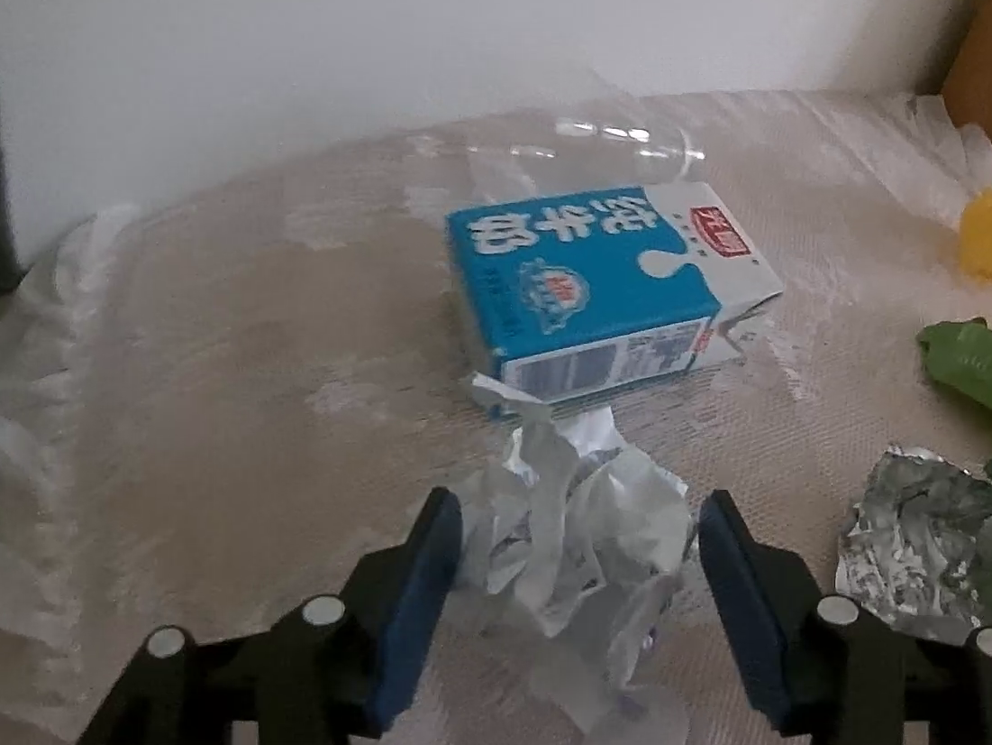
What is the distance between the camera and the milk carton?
170mm
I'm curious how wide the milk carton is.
71mm
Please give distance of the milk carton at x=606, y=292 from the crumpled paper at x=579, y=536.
81mm
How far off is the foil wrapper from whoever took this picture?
174mm
